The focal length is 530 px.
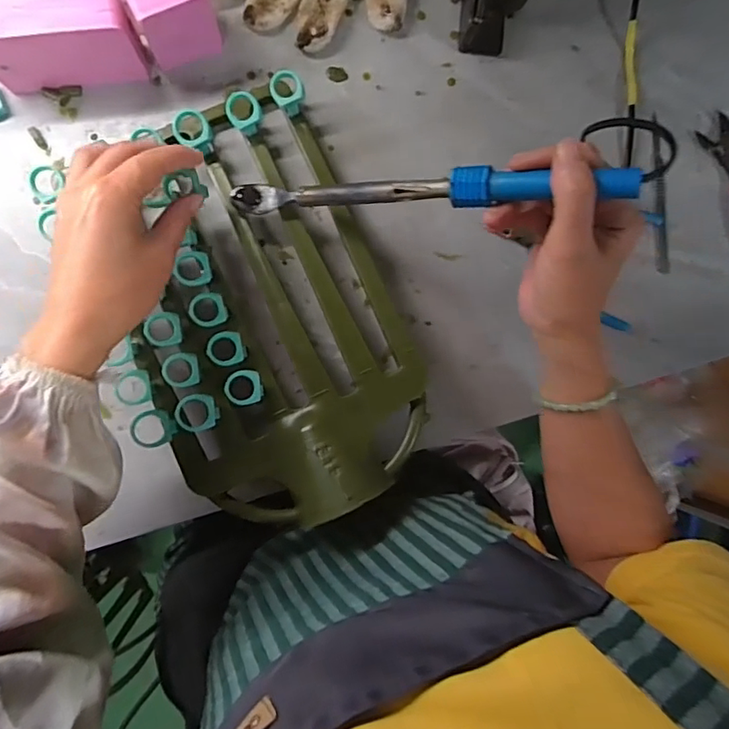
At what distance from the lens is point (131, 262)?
315 millimetres

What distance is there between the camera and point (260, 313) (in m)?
0.441

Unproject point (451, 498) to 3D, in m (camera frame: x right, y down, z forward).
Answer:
(0.071, 0.109, 0.432)

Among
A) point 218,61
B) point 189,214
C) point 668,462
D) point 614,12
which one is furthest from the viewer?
point 668,462

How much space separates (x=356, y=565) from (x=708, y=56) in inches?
21.57

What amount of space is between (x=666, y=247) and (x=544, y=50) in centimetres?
20.9

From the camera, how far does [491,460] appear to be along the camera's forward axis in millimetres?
599

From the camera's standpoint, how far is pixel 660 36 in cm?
49.5

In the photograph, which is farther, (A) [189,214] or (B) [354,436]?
(B) [354,436]

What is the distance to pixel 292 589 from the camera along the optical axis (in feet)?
1.292

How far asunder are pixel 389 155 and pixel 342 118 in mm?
50

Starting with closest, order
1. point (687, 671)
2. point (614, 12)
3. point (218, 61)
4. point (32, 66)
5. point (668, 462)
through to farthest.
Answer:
point (687, 671) → point (32, 66) → point (218, 61) → point (614, 12) → point (668, 462)

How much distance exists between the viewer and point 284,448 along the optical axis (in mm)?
397

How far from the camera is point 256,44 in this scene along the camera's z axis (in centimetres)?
44.3

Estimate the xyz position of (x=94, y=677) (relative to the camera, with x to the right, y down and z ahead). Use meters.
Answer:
(-0.156, 0.181, 0.306)

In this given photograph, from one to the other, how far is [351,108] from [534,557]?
379 mm

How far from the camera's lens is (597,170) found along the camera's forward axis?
303mm

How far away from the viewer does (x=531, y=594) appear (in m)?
0.290

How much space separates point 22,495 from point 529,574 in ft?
0.938

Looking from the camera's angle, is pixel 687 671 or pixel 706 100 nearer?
pixel 687 671

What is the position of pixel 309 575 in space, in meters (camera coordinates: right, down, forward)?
(-0.041, 0.160, 0.401)

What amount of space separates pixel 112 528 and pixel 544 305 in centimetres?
37.4

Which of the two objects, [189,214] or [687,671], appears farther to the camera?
[189,214]
